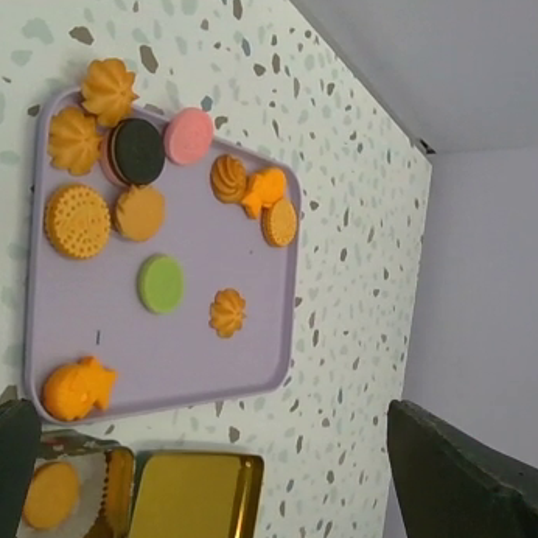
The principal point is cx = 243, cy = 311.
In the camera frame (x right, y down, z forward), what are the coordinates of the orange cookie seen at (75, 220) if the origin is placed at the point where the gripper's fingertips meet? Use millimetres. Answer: (-100, -83, 241)
